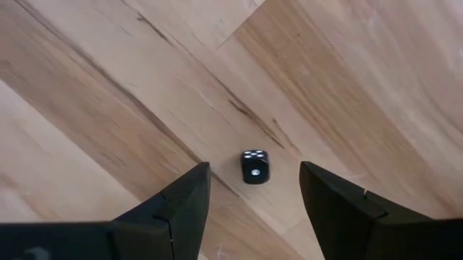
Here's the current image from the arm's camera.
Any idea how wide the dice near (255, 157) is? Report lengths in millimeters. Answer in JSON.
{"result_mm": 14}
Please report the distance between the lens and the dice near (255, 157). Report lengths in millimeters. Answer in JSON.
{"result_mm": 120}
